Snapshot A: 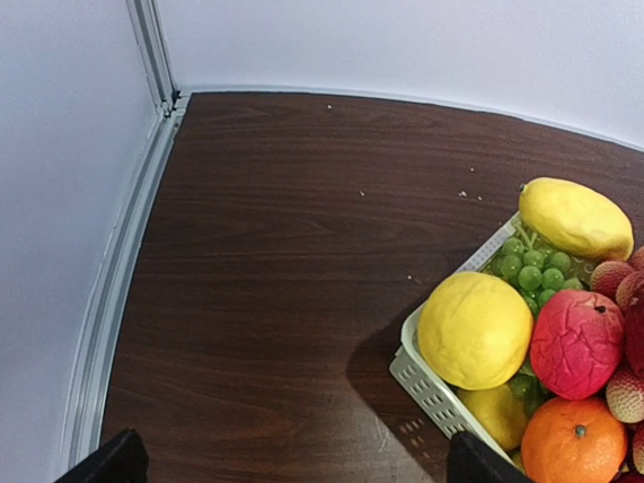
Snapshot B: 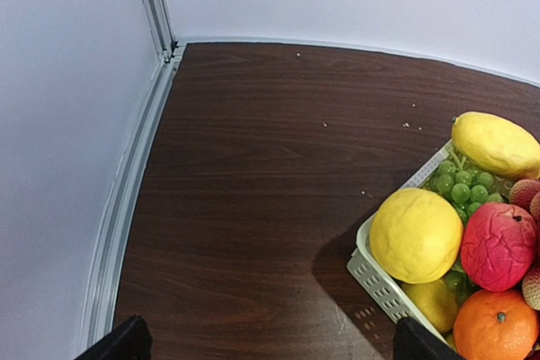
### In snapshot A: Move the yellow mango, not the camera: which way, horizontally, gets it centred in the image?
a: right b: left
b

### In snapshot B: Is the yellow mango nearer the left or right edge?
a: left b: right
b

